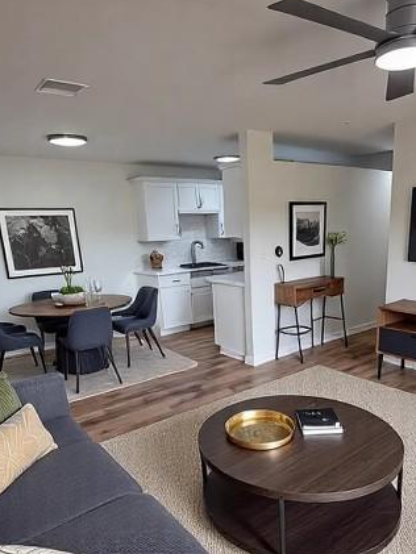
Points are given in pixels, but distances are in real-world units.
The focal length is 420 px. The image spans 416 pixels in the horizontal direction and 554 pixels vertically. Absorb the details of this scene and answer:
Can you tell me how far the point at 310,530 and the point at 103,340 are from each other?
2669mm

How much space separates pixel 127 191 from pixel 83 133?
75.9 inches

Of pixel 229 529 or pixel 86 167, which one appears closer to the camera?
pixel 229 529

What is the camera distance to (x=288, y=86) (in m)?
2.95

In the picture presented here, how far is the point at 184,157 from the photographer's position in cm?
583

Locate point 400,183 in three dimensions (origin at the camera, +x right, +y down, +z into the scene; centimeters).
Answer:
(189, -89, 407)

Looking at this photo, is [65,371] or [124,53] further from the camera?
[65,371]

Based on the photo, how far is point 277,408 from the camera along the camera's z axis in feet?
7.46

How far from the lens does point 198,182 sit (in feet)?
20.8

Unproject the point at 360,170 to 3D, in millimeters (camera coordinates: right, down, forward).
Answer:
(1907, -1295, 5251)

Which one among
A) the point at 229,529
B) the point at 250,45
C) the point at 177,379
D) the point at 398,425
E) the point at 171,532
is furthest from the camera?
the point at 177,379

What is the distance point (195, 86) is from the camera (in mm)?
2912

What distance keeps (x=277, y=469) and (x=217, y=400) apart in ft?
6.15

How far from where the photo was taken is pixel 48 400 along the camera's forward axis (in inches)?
92.9

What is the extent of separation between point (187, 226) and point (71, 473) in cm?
503

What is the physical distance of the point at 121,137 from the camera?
4.44 meters

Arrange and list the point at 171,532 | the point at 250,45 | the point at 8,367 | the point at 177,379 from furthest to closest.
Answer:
the point at 8,367, the point at 177,379, the point at 250,45, the point at 171,532

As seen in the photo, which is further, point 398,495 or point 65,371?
point 65,371

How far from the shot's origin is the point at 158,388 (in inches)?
154

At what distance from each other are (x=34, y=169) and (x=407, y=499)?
17.2ft

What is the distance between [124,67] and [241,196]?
2.03m

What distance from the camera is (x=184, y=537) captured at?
4.53ft

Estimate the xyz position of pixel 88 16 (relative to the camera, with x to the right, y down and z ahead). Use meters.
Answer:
(-0.51, -1.12, 1.99)
